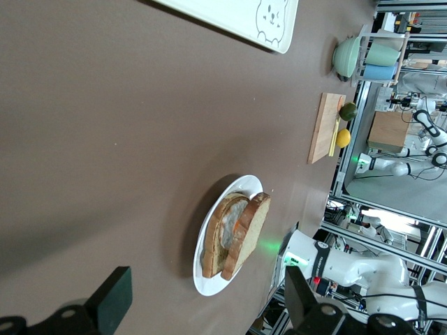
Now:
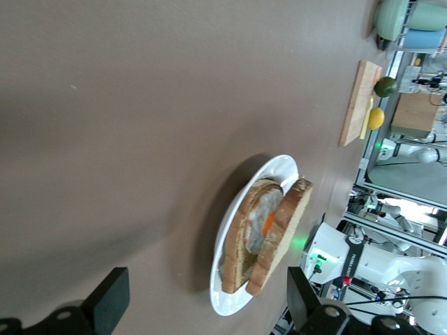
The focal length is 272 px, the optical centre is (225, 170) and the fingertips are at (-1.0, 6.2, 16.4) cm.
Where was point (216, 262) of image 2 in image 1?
[197, 254]
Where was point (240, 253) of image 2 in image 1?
[216, 248]
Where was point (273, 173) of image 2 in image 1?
[241, 188]
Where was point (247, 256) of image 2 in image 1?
[222, 251]
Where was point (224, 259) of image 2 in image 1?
[204, 253]
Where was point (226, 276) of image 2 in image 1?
[206, 265]
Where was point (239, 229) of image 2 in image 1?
[215, 230]
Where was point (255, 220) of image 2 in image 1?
[227, 223]
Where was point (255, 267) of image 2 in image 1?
[227, 258]
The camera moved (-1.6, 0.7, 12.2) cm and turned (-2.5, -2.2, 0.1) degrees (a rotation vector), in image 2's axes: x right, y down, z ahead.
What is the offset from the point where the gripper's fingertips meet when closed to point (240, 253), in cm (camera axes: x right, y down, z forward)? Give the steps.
Match in image 1: (216, 248)
Lens distortion: small
Corrected for the turn = (216, 248) rotated by (2.5, 2.2, -0.1) degrees = (227, 235)
Shift in y = 235 - 253 = -18 px
Pixels from centre = 235 - 170 = 65 px
Depth = (focal length × move down - pixels from centre × move ahead) / shift = (272 × 0.7 - 65 × 12.2) / (-18) = (190.4 - 793) / (-18) = -602.6 / (-18) = 33.5 cm
Right of the camera = (x - centre x) × depth / focal length = (240 - 225) × 33.5 / 272 = 1.8 cm
Down from the camera = (y - centre y) × depth / focal length = (253 - 170) × 33.5 / 272 = 10.2 cm
From the fingertips = (right, down, depth) - fingertips = (1.8, 10.2, 33.5) - (-1.0, 6.2, 16.4) = (2.8, 4.0, 17.1) cm
Would the fingertips close on that exact spot? no
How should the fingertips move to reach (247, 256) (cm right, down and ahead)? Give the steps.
Match in image 1: (222, 251)
Lens distortion: small
Corrected for the turn = (222, 251) rotated by (2.5, 2.2, -0.1) degrees = (233, 238)
Shift in y = 238 - 256 = -18 px
Pixels from centre = 238 - 170 = 68 px
Depth = (focal length × move down - pixels from centre × move ahead) / shift = (272 × 0.7 - 68 × 12.2) / (-18) = (190.4 - 829.6) / (-18) = -639.2 / (-18) = 35.5 cm
Right of the camera = (x - centre x) × depth / focal length = (247 - 225) × 35.5 / 272 = 2.9 cm
Down from the camera = (y - centre y) × depth / focal length = (256 - 170) × 35.5 / 272 = 11.2 cm
From the fingertips = (right, down, depth) - fingertips = (2.9, 11.2, 35.5) - (-1.0, 6.2, 16.4) = (3.9, 5.0, 19.1) cm
Would the fingertips close on that exact spot? no
